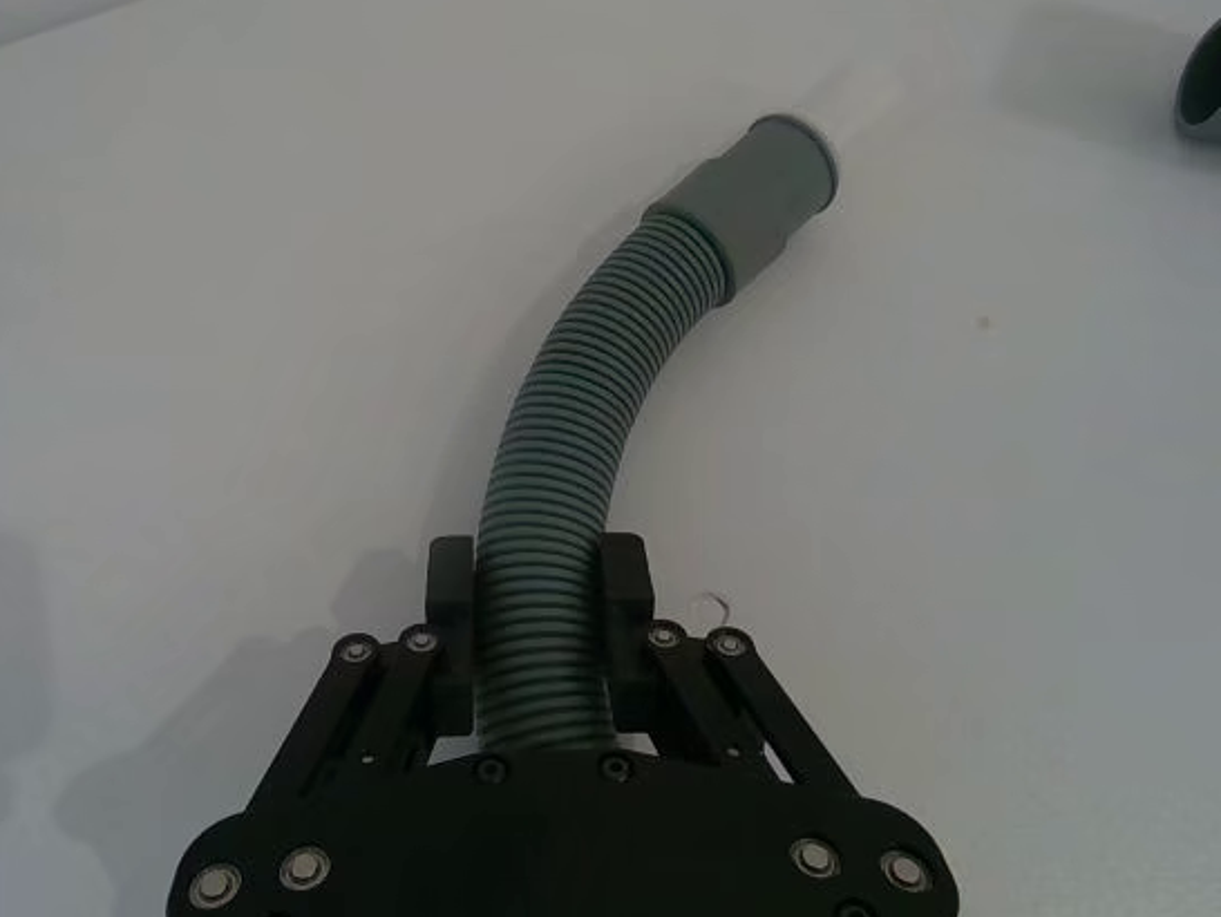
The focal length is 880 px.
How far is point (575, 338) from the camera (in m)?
0.17
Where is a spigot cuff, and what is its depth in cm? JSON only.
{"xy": [763, 175], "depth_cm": 18.1}
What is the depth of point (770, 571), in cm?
16.0
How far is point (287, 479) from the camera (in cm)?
16.9
